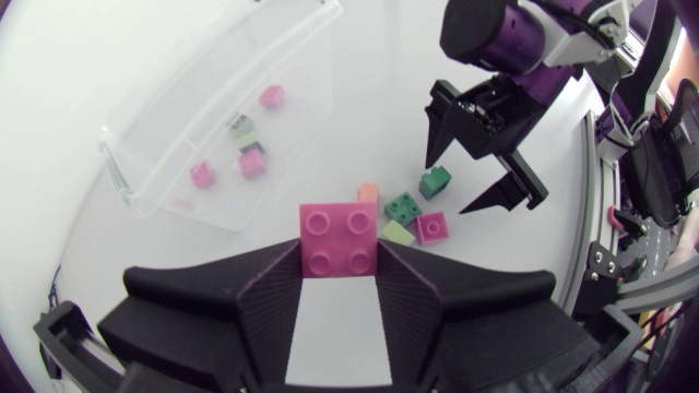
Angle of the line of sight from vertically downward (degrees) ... 22
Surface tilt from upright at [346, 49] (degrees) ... 90
